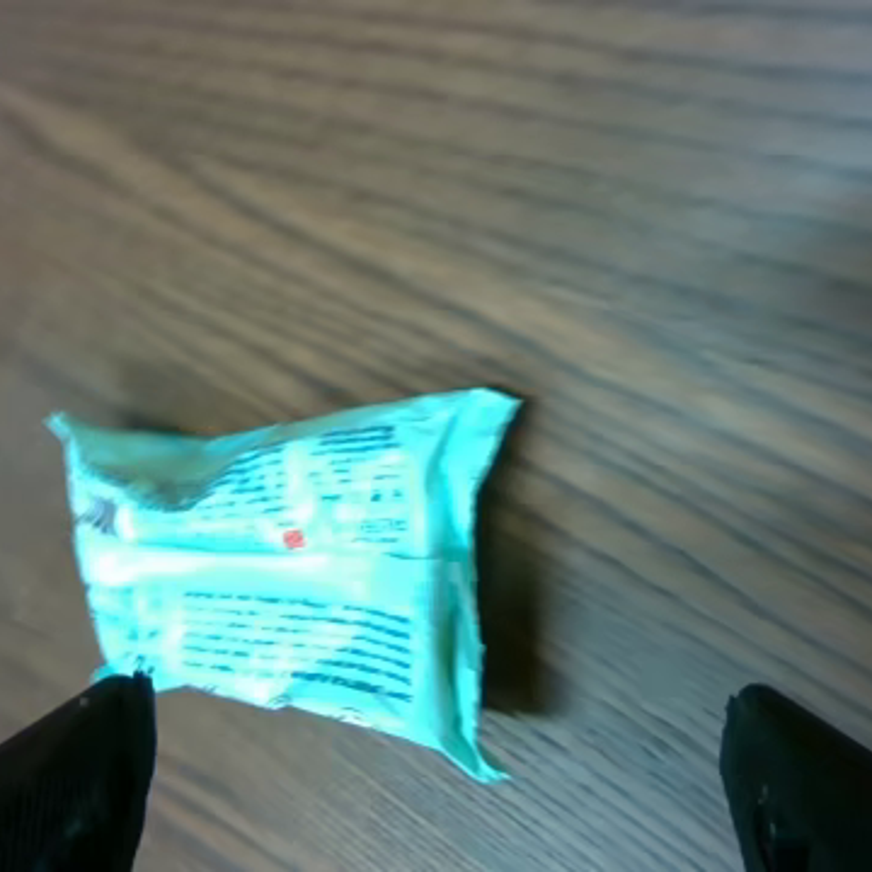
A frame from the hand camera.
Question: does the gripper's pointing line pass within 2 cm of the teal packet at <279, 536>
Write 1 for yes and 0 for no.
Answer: 0

